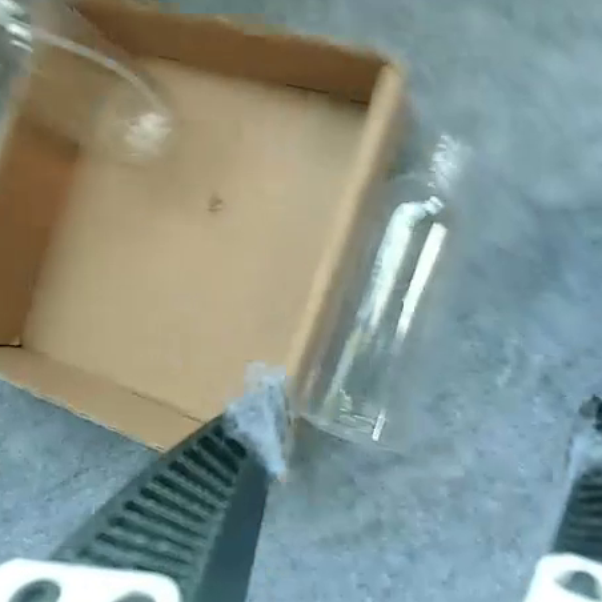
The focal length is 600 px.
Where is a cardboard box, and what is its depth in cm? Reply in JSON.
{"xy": [119, 297], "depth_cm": 27.0}
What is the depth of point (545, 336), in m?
0.220
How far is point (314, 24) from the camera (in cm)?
25.2
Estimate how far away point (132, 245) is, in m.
0.269
